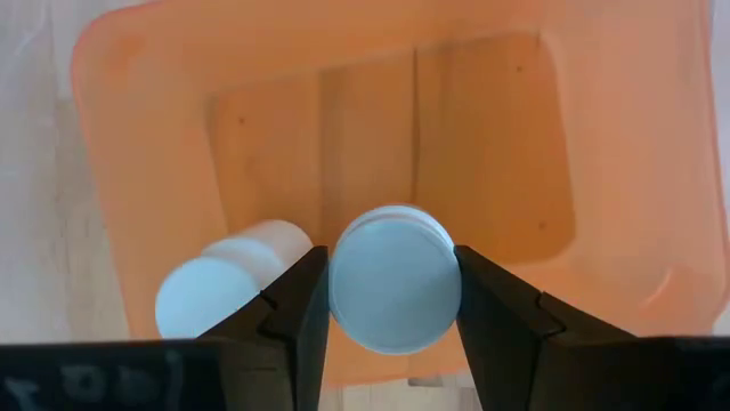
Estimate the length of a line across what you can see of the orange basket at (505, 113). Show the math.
Real span ≈ 29.8 cm
Edge pixels: (94, 169), (718, 165)
Span in the image = √((718 - 94)² + (169 - 165)²) = 624 px
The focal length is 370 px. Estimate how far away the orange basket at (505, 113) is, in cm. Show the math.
Distance from the camera = focal length × real span / span in the image = 370 × 29.8 / 624 = 17.7 cm
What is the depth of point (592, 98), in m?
0.17
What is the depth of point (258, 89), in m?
0.18
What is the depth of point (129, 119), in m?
0.18
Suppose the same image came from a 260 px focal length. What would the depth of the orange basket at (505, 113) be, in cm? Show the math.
Distance from the camera = focal length × real span / span in the image = 260 × 29.8 / 624 = 12.4 cm
